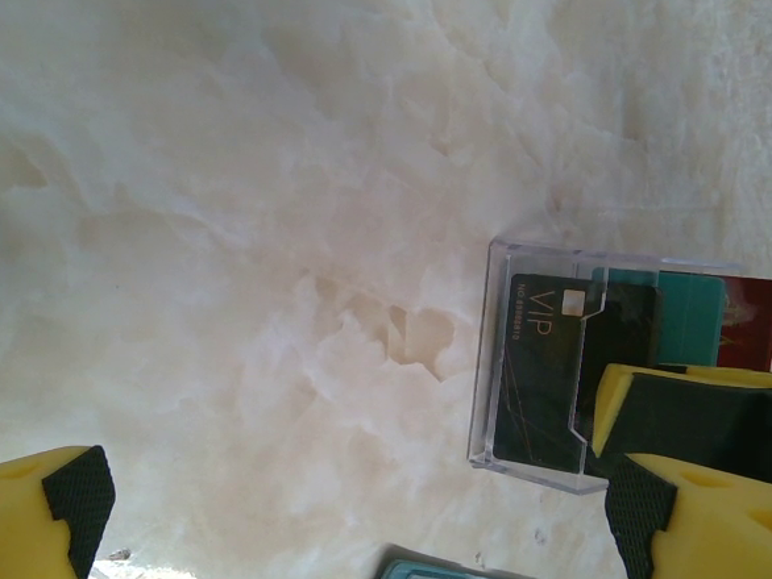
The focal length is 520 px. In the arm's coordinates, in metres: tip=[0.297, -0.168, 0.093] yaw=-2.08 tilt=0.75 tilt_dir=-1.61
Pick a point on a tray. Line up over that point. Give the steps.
Tray: at (485, 363)
Going straight down, the gripper lands at: (187, 372)
Offset right in the image ≈ 0.139 m
Offset up in the image ≈ -0.021 m
Image right, in the arm's axes = (cos(yaw), sin(yaw)) = (cos(-2.08), sin(-2.08)) = (-0.487, -0.873)
Image up, in the arm's axes = (-sin(yaw), cos(yaw)) = (0.873, -0.487)
Move = offset right * image right + offset up * image up = 0.139 * (-0.487, -0.873) + (-0.021) * (0.873, -0.487) = (-0.086, -0.111) m
New position = tip + move = (0.297, -0.168) + (-0.086, -0.111) = (0.211, -0.279) m
Length of the move = sqrt((-0.086)^2 + (-0.111)^2) = 0.140 m
Lined up before moving (within 0.02 m)? 0.140 >= 0.02, so no
